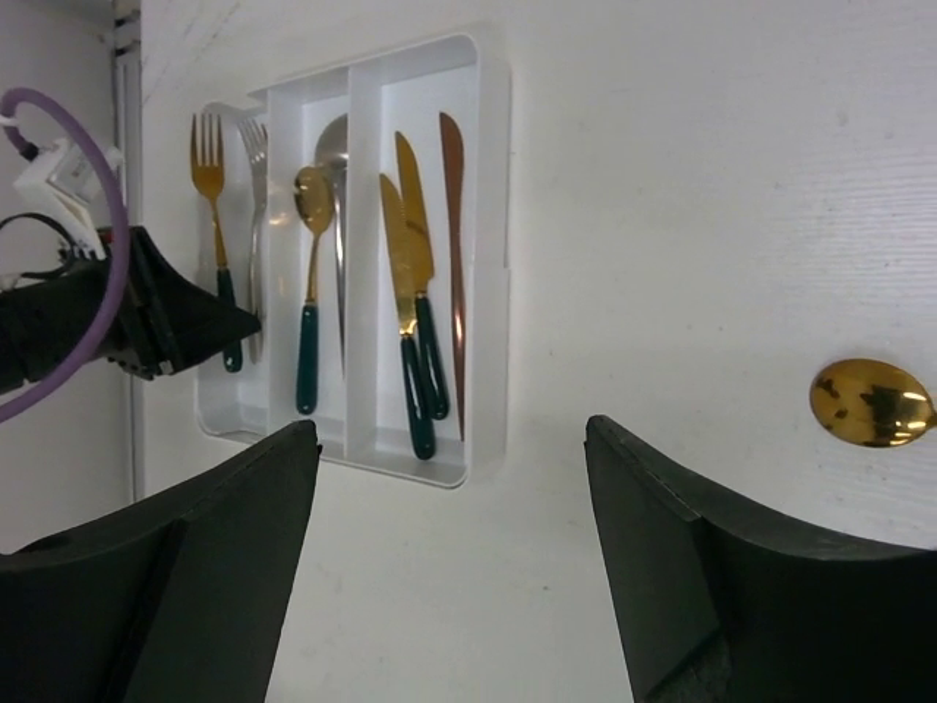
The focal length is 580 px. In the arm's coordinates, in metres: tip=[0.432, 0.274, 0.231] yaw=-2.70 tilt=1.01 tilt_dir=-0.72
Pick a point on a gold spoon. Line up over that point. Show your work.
Gold spoon: at (870, 403)
Going straight down, the gripper lands at: (658, 391)
Error right in the picture: about 0.097 m
Error up in the picture: about -0.004 m
Picture right, in the arm's axes = (cos(yaw), sin(yaw)) = (cos(-2.70), sin(-2.70)) = (-0.904, -0.427)
Picture up, in the arm's axes = (-sin(yaw), cos(yaw)) = (0.427, -0.904)
Move = error right * picture right + error up * picture up = 0.097 * (-0.904, -0.427) + (-0.004) * (0.427, -0.904) = (-0.089, -0.038) m
Target = tip + move = (0.432, 0.274) + (-0.089, -0.038) = (0.343, 0.236) m
Length of the move = sqrt((-0.089)^2 + (-0.038)^2) = 0.097 m
Lined up already (within 0.02 m)? 0.097 >= 0.02, so no
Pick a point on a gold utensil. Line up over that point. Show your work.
Gold utensil: at (398, 233)
Going straight down, the gripper lands at: (658, 391)
Error right in the picture: about -0.168 m
Error up in the picture: about 0.106 m
Picture right, in the arm's axes = (cos(yaw), sin(yaw)) = (cos(-2.70), sin(-2.70)) = (-0.904, -0.427)
Picture up, in the arm's axes = (-sin(yaw), cos(yaw)) = (0.427, -0.904)
Move = error right * picture right + error up * picture up = -0.168 * (-0.904, -0.427) + 0.106 * (0.427, -0.904) = (0.197, -0.024) m
Target = tip + move = (0.432, 0.274) + (0.197, -0.024) = (0.629, 0.250) m
Length of the move = sqrt(0.197^2 + (-0.024)^2) = 0.198 m
Lined up already (within 0.02 m)? 0.198 >= 0.02, so no
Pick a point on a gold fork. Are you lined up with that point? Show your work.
Gold fork: at (207, 150)
Going straight down, the gripper lands at: (658, 391)
Error right in the picture: about -0.346 m
Error up in the picture: about 0.193 m
Picture right, in the arm's axes = (cos(yaw), sin(yaw)) = (cos(-2.70), sin(-2.70)) = (-0.904, -0.427)
Picture up, in the arm's axes = (-sin(yaw), cos(yaw)) = (0.427, -0.904)
Move = error right * picture right + error up * picture up = -0.346 * (-0.904, -0.427) + 0.193 * (0.427, -0.904) = (0.395, -0.027) m
Target = tip + move = (0.432, 0.274) + (0.395, -0.027) = (0.827, 0.247) m
Length of the move = sqrt(0.395^2 + (-0.027)^2) = 0.396 m
Lined up (within 0.02 m)? 0.396 >= 0.02, so no
